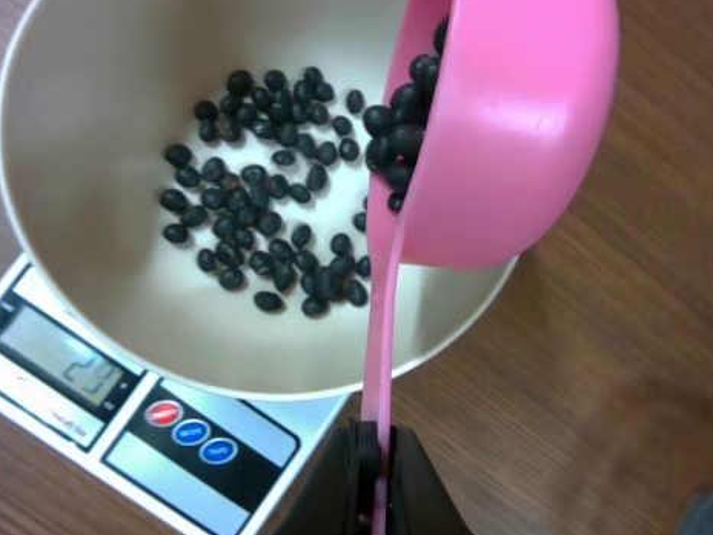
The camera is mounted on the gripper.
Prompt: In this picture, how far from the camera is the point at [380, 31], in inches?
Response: 8.2 in

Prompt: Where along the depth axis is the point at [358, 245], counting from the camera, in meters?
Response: 0.219 m

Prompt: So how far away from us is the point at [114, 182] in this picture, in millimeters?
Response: 192 mm

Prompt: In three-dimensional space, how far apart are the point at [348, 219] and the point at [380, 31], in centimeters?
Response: 8.0 cm

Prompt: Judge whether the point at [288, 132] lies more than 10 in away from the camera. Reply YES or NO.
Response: NO

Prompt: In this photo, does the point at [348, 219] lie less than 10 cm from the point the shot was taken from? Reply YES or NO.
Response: NO

